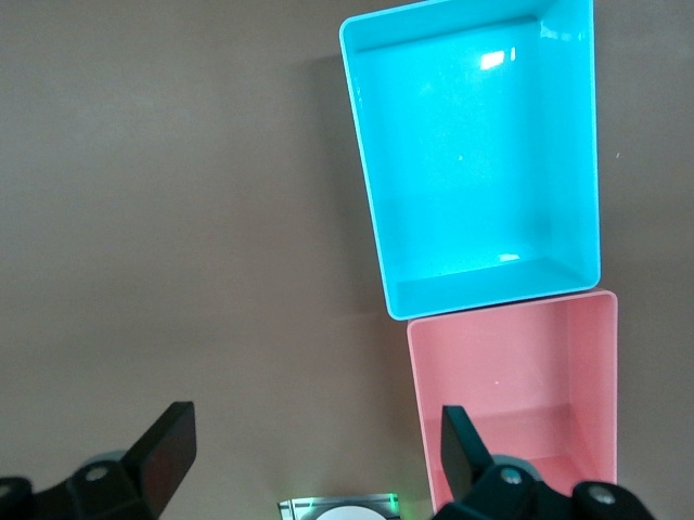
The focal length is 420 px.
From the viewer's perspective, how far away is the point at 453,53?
1.637ft

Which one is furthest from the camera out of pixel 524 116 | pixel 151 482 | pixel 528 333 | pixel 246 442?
pixel 246 442

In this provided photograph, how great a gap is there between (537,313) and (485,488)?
21.05 inches

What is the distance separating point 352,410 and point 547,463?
1.013 ft

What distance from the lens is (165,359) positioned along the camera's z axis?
24.34 inches

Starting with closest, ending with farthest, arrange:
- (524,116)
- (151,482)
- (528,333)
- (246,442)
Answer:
(151,482) < (524,116) < (528,333) < (246,442)

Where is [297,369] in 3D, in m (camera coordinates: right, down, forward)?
(-0.077, 0.159, 0.617)

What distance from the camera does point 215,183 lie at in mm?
548

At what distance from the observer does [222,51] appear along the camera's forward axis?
505 mm

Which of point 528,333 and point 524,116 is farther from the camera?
point 528,333

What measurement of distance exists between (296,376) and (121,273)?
28.7cm

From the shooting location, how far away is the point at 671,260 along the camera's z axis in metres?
0.556

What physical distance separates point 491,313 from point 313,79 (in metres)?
0.389

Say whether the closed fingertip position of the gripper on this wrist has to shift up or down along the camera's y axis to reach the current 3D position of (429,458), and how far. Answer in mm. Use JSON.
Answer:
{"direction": "down", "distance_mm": 200}

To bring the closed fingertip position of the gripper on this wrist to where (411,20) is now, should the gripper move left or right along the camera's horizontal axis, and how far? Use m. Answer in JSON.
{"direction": "right", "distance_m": 0.074}

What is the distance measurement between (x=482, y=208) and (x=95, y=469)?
20.32 inches

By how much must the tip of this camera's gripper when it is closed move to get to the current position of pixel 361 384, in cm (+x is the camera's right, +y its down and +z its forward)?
(2.8, 12.1, 45.7)

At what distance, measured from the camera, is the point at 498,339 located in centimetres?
59.5

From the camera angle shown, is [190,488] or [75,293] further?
[190,488]

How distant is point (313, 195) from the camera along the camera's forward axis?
0.548 metres

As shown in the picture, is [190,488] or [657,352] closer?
[657,352]

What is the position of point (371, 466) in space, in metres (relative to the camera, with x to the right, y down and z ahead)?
(0.034, 0.323, 0.659)

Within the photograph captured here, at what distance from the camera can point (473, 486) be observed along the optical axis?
110 mm

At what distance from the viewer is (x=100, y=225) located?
567 millimetres

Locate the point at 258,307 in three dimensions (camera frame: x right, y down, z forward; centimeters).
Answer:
(-12.9, 6.4, 59.2)

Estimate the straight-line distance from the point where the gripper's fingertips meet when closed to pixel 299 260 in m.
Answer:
0.417

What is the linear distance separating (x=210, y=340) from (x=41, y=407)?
303 mm
